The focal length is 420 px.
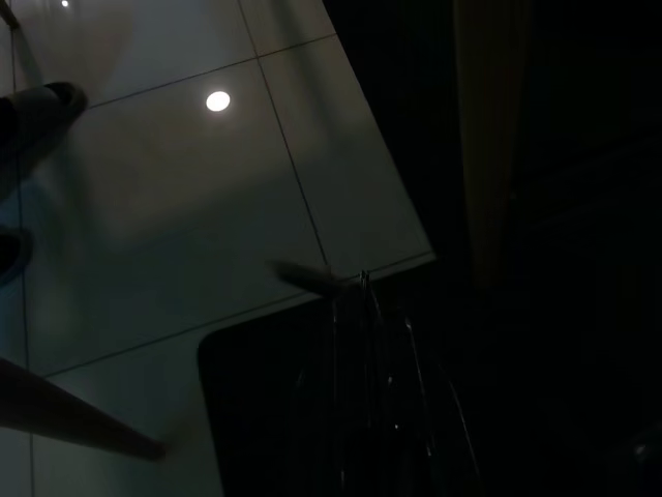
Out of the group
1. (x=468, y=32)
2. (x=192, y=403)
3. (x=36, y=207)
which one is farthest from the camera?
(x=36, y=207)

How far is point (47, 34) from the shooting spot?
1036mm

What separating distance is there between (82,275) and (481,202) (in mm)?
741

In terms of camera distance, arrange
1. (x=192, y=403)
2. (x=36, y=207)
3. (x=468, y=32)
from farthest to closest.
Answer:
(x=36, y=207)
(x=192, y=403)
(x=468, y=32)

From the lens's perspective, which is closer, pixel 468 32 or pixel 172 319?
pixel 468 32

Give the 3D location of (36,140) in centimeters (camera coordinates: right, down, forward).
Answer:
(-65.0, -24.0, 90.9)

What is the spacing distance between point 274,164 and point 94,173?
0.387 metres

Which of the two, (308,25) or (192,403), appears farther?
(308,25)

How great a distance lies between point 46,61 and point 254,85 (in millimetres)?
533

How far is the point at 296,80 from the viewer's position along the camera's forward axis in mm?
938

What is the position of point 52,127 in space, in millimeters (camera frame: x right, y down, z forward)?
(-621, -270, 918)

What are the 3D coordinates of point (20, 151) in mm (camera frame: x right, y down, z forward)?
(-682, -214, 904)

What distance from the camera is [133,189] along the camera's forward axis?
864mm

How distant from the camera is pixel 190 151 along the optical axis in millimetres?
888

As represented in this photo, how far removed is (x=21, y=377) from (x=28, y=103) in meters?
0.763

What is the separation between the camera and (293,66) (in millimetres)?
953

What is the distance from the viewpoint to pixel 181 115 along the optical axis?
0.921 metres

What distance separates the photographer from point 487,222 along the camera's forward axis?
49.6 centimetres

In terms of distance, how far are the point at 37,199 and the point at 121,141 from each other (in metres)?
0.208

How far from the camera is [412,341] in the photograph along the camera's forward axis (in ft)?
0.276

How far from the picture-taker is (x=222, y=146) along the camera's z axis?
0.888 meters

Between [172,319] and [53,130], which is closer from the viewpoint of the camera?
[172,319]

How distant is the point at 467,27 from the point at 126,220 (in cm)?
76.6
